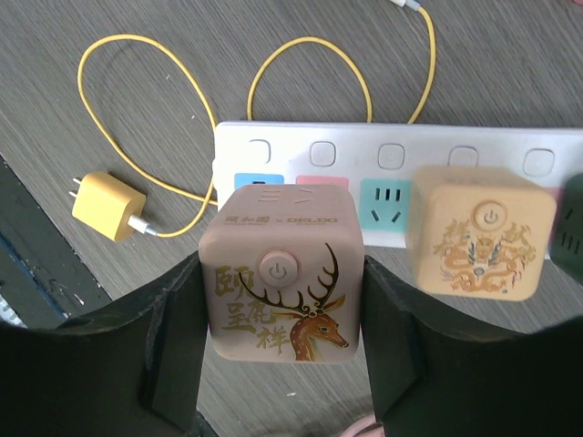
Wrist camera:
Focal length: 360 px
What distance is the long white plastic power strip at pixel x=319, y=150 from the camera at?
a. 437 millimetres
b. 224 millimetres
b

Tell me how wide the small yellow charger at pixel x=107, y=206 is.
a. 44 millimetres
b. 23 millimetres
a

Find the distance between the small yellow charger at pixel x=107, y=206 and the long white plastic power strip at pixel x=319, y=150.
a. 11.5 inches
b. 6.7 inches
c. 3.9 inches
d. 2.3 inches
b

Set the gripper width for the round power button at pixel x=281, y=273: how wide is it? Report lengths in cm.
1.3 centimetres

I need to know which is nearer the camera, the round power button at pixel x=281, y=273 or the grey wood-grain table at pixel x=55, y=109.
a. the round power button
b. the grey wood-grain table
a

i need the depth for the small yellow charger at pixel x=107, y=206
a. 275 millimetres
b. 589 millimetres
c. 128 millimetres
a

